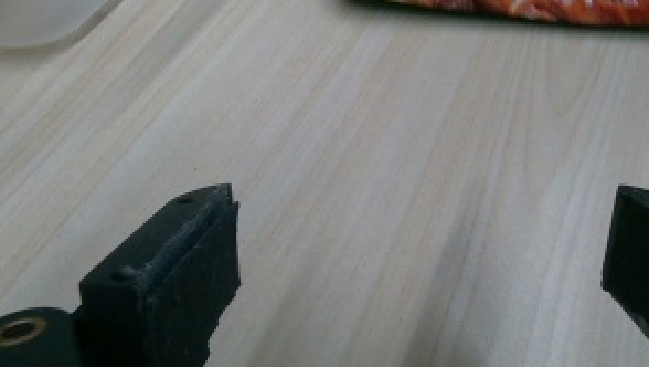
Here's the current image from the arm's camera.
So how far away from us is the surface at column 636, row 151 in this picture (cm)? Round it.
about 16 centimeters
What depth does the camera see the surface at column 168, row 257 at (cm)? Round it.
about 7 centimeters
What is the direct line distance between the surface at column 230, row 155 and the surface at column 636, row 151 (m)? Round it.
about 0.14 meters
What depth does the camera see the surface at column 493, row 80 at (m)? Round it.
about 0.18 meters
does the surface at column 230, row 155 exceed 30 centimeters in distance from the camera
nope
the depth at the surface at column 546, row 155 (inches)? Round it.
about 6 inches
